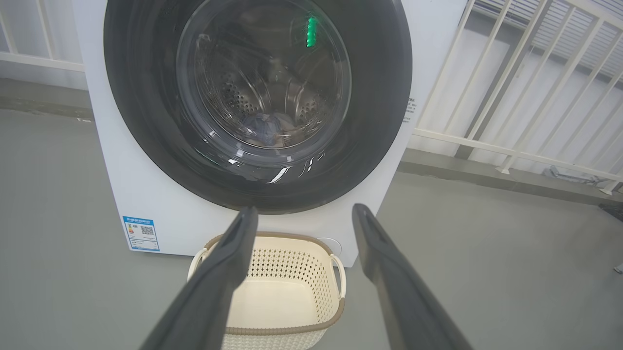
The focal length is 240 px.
- From this vantage point, how far off is the spot at pixel (46,133)? A rough figure will do. Reply in plain English.
- The range from the camera to the spot at pixel (46,133) is 834 mm.
- depth of the spot at pixel (526,279)
A rough figure will do. Reply in plain English.
- The estimated depth of the spot at pixel (526,279) from the camera is 770 mm.
- The spot at pixel (161,212) is how far from the camera? A rough figure will do. Reply in plain English.
- Seen from the camera, the spot at pixel (161,212) lies at a depth of 482 mm.
- The spot at pixel (496,44) is how far from the camera? A rough figure will do. Reply in plain English.
- The range from the camera to the spot at pixel (496,44) is 1178 mm.
- Given the spot at pixel (161,49) and the spot at pixel (292,265), return the one closer to the camera. Reply in plain English.
- Comparing the spot at pixel (161,49) with the spot at pixel (292,265), the nearer to the camera is the spot at pixel (161,49).
